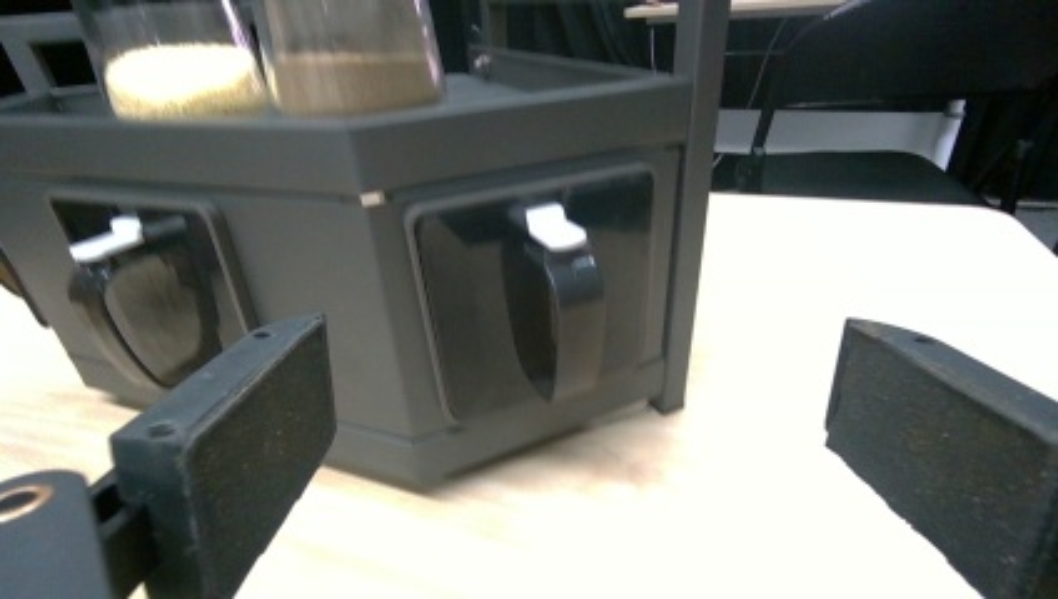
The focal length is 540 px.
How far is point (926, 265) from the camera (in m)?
0.37
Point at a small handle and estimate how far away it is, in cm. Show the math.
Location: (552, 278)
Edges: (539, 205), (573, 394)
Apparent size = sqrt((573 - 539)**2 + (394 - 205)**2) = 192 px
True size ~ 6.0 cm
Depth = focal length * true size / apparent size = 540 * 6.0 / 192 = 16.9 cm
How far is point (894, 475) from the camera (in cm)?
8.1
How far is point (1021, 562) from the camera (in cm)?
6.3
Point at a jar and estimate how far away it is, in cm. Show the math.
Location: (350, 48)
Edges: (265, 57), (437, 57)
Apparent size = 437 - 265 = 172 px
True size ~ 5.8 cm
Depth = focal length * true size / apparent size = 540 * 5.8 / 172 = 18.2 cm
